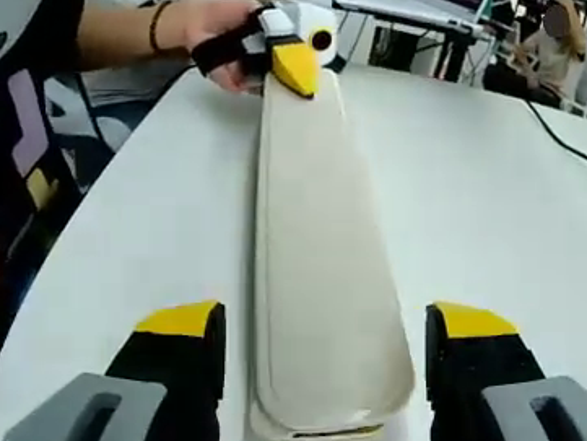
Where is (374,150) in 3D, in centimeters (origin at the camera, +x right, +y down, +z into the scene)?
(7.5, -6.4, 30.8)

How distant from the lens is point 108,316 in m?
0.150

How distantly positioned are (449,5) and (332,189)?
58.2 centimetres

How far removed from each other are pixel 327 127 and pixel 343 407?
15.4 cm

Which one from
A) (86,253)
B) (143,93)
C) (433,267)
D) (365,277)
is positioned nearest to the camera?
(365,277)

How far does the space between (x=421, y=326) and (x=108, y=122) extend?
44.9 cm

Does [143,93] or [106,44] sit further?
[143,93]

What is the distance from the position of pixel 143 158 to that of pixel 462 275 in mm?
245

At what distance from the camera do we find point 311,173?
168 mm

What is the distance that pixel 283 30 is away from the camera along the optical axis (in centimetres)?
23.9

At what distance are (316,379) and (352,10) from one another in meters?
0.498

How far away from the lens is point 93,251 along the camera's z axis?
0.580 ft

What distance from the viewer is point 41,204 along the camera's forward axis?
19.7 cm

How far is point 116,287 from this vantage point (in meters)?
0.164

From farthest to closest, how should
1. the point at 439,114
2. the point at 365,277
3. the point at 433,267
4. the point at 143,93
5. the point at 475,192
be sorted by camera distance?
the point at 143,93
the point at 439,114
the point at 475,192
the point at 433,267
the point at 365,277

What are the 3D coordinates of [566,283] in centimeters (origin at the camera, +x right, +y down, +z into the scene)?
(20.1, 6.0, 19.7)

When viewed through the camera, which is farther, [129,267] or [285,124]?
[285,124]

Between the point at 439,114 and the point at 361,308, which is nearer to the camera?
the point at 361,308

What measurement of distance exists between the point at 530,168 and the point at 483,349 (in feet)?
1.143

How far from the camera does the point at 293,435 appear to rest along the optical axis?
9.7 centimetres

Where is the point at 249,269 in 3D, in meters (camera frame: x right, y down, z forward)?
(-0.024, 0.028, 0.189)

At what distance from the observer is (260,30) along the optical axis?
24.9 centimetres

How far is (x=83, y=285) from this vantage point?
0.159 metres
